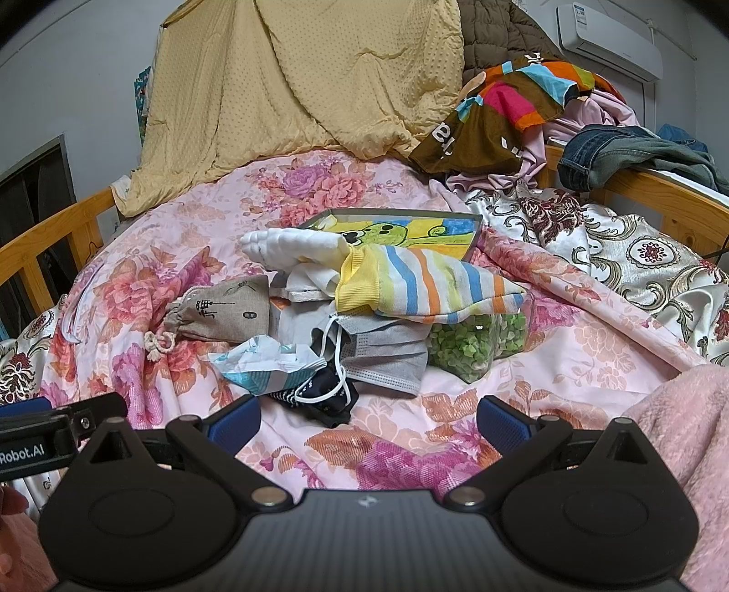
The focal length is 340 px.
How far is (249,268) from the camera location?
1.862ft

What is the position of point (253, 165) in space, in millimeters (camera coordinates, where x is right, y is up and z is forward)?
(-334, 436, 868)

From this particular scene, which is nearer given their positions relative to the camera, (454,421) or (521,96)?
(454,421)

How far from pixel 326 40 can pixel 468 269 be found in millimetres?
1165

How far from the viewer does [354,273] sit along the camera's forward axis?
0.320 metres

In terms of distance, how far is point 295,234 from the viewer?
12.40 inches

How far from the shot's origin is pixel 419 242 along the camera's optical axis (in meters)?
0.610

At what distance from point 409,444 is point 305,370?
108mm

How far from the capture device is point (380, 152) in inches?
33.82

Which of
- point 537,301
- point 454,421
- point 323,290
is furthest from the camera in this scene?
point 537,301

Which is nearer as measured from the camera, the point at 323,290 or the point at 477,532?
the point at 477,532

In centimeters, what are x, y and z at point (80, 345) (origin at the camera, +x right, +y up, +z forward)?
(-36.3, -3.7, 30.9)

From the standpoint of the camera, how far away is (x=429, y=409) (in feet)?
1.001

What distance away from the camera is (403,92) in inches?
36.96

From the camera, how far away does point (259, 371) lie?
27.2 cm

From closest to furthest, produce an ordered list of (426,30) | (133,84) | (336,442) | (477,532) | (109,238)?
1. (477,532)
2. (336,442)
3. (109,238)
4. (426,30)
5. (133,84)

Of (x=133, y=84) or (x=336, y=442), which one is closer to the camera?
(x=336, y=442)

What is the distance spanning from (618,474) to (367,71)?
50.69 inches

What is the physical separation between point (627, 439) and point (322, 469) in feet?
0.670

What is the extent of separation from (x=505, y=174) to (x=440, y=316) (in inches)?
21.85

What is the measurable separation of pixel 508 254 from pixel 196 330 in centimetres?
44.0

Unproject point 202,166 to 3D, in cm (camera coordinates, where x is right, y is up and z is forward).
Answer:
(-50.6, 45.3, 86.2)

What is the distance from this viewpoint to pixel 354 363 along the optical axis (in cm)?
29.0
